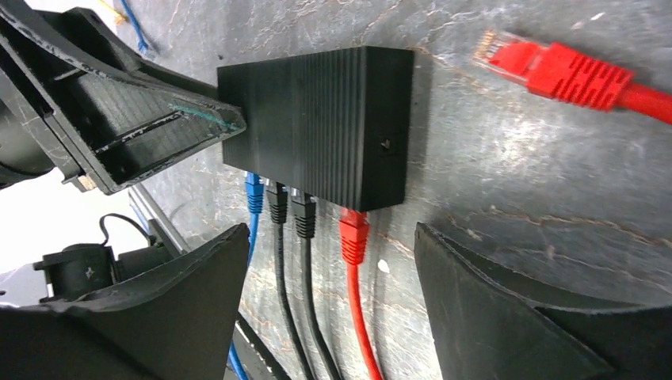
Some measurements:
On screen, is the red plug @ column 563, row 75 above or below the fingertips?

above

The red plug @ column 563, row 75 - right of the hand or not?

yes

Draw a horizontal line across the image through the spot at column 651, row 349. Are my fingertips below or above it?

above

